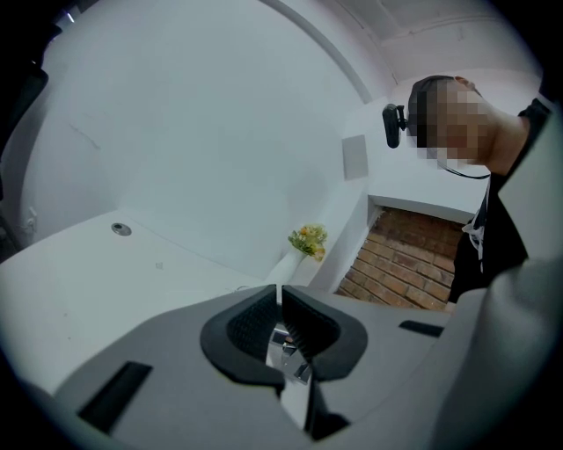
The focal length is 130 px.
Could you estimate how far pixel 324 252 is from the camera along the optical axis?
501 millimetres

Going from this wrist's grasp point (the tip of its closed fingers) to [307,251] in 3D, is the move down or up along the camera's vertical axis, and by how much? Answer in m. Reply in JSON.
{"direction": "down", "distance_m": 0.049}

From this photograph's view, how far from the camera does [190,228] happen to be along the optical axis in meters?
0.43

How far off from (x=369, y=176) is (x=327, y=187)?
233mm

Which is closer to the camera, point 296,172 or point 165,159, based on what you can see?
point 165,159

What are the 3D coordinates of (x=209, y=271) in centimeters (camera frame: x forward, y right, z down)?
(43.7, -26.2, 17.2)

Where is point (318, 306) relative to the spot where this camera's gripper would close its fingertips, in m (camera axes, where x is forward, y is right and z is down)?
(-0.037, 0.015, -0.003)

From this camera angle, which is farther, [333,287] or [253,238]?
[333,287]

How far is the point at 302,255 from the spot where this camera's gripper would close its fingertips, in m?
0.40

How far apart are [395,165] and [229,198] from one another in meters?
0.83

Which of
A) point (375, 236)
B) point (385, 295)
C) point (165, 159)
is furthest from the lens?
point (375, 236)

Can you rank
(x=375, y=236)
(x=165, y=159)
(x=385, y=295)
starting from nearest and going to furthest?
(x=165, y=159), (x=385, y=295), (x=375, y=236)

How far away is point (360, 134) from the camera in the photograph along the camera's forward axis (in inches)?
21.18

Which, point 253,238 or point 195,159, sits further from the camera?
point 253,238

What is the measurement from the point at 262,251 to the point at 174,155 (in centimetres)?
50.9

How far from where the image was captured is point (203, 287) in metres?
0.36

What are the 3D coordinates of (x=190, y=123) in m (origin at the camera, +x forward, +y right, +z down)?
(0.336, -0.312, -0.348)

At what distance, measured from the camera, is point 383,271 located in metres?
0.51

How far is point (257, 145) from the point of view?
464mm

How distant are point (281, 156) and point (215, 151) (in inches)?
10.38

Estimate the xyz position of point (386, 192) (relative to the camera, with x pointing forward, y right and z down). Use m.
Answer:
(0.535, 0.508, -0.153)

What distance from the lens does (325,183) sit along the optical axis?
0.66 meters

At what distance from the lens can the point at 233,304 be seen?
75 millimetres

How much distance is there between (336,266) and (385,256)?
0.25 m

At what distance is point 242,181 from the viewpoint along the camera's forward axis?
47.6cm

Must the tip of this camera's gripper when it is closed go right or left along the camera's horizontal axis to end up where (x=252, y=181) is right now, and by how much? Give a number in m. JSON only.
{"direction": "left", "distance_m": 0.118}
